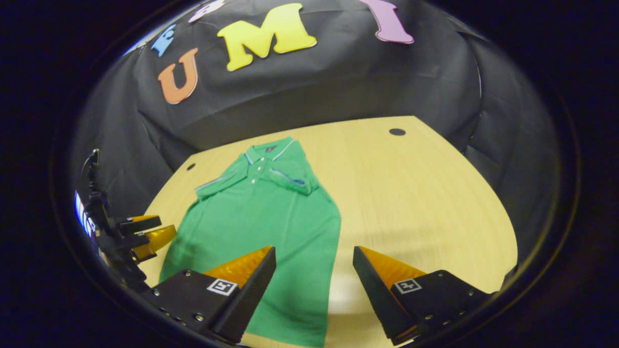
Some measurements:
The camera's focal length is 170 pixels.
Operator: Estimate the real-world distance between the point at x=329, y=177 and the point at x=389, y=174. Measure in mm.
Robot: About 127 millimetres.
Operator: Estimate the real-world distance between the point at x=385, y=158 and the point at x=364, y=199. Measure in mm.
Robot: About 150 millimetres.
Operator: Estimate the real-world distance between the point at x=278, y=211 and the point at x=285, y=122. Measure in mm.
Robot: About 439 millimetres.
